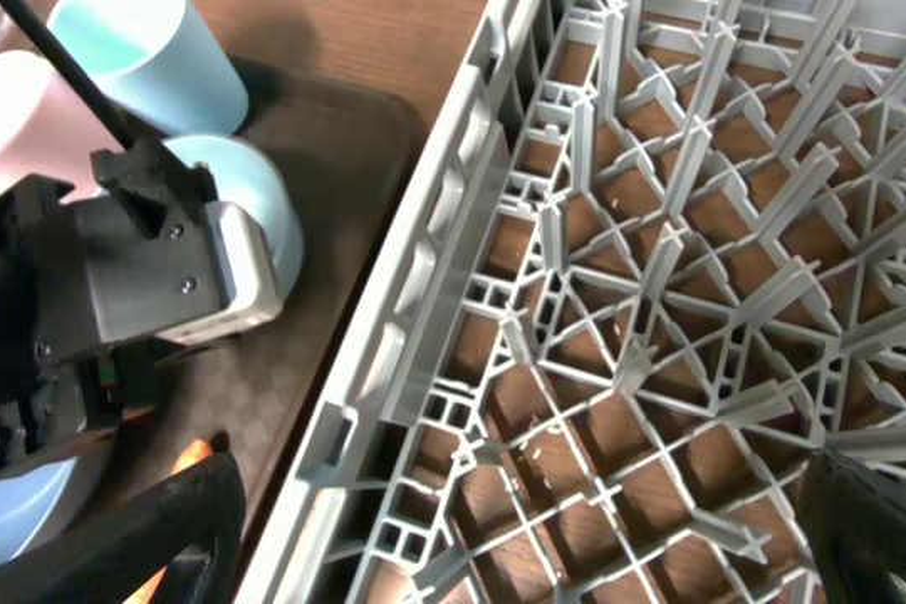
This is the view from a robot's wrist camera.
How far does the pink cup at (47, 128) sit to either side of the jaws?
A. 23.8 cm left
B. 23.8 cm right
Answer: A. 23.8 cm left
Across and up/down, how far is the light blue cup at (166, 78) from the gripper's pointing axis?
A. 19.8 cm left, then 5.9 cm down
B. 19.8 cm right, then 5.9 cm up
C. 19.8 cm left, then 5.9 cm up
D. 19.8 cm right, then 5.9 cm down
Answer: C. 19.8 cm left, then 5.9 cm up
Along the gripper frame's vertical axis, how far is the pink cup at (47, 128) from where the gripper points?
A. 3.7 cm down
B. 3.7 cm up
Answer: B. 3.7 cm up
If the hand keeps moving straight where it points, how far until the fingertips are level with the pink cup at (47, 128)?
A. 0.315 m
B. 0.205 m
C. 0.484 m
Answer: B. 0.205 m
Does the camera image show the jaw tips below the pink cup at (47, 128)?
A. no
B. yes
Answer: B. yes
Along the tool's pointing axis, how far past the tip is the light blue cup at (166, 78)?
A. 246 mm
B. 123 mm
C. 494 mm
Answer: A. 246 mm
